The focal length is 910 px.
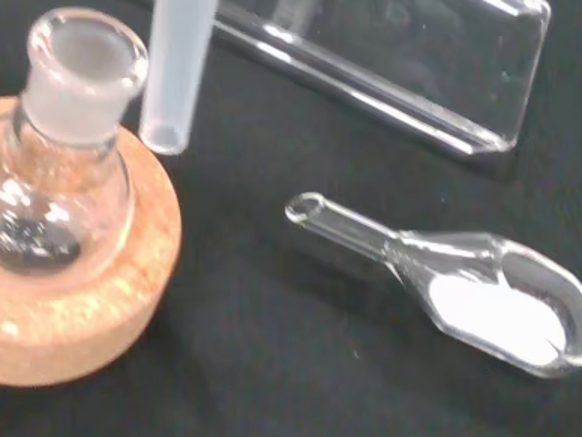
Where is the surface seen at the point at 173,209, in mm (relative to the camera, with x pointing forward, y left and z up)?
(254, 33, 3)

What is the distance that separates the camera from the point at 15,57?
302mm

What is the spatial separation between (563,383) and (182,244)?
0.13m

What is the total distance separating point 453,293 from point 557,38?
16.2 centimetres

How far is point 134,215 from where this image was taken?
0.807ft

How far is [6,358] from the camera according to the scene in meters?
0.23

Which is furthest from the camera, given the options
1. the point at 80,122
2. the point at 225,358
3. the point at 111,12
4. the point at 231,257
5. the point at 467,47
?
the point at 467,47

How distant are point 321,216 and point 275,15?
0.322ft

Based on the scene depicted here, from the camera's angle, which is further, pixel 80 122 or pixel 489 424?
pixel 489 424

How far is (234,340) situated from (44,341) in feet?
0.22

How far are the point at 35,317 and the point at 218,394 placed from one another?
0.203ft

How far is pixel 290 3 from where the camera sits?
356 mm

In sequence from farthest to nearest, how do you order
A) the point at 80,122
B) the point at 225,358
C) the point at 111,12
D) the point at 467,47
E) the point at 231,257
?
1. the point at 467,47
2. the point at 111,12
3. the point at 231,257
4. the point at 225,358
5. the point at 80,122

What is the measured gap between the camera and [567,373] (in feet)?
0.99

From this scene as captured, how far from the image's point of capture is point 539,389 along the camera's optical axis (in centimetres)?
30.0

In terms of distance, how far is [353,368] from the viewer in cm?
28.1

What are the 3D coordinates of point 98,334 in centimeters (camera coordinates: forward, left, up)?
(22.9, 4.9, -2.9)

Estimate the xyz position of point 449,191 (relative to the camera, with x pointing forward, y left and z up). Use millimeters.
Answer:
(335, -57, 10)

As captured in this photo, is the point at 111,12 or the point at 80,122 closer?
the point at 80,122

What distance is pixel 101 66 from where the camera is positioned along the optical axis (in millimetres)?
193

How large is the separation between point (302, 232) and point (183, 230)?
40 mm

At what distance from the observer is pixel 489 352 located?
0.981 feet

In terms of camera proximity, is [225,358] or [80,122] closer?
[80,122]
